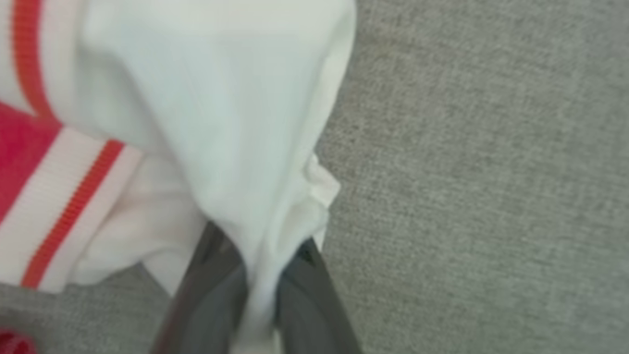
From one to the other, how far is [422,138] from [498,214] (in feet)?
0.083

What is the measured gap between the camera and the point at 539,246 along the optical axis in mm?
113

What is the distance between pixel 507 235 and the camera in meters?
0.111

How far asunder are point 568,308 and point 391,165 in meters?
0.056

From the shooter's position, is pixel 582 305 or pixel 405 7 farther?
pixel 582 305

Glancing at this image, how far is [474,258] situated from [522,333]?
22 mm

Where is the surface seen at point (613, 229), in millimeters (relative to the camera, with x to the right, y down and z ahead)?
(69, 12, 117)

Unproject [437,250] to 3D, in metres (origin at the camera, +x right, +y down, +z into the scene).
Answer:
(0.027, 0.016, 0.107)

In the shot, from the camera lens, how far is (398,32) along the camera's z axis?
0.097 metres

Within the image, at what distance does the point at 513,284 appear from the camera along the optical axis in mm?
114

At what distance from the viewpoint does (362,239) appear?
10.3 cm

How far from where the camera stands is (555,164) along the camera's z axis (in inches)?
4.30

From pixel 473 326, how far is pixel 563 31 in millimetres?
68

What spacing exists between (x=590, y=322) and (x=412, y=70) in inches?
2.93

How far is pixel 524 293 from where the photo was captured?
11.5 cm

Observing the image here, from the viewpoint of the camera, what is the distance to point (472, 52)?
0.326ft

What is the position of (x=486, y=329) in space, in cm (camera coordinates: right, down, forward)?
(3.9, 3.5, 11.3)

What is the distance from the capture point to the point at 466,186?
0.106 m
